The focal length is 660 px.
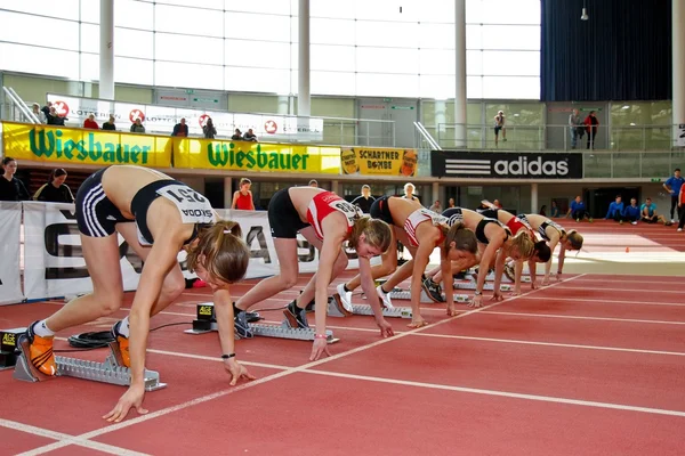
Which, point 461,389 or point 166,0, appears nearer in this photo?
point 461,389

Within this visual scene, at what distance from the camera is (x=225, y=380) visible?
4227 mm

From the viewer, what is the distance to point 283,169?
23094 mm

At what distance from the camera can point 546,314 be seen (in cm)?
761

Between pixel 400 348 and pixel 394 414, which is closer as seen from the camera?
pixel 394 414

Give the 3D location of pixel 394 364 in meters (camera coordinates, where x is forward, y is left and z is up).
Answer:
(4.76, -0.37, -0.98)

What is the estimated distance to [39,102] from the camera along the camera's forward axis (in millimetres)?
28250

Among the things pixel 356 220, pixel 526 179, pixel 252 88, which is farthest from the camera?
pixel 252 88

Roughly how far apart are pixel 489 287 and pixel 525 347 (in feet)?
18.3

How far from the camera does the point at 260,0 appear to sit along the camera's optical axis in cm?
3259

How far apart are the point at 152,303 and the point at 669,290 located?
9.46 metres

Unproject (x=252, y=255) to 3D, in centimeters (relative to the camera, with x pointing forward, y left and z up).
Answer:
(1173, 158, -49)

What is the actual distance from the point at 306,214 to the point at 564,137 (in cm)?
2792

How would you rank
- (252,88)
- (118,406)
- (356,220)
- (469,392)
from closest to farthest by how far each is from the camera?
(118,406)
(469,392)
(356,220)
(252,88)

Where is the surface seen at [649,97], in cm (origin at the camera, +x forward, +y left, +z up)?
(3406, -1572, 670)

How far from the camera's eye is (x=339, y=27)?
3322 cm

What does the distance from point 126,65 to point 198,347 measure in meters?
27.6

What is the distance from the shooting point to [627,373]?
4.55 meters

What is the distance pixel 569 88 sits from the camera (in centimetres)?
3428

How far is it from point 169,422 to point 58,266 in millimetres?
6125

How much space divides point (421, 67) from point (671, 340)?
97.9ft

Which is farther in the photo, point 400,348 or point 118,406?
point 400,348

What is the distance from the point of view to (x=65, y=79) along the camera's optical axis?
2884cm
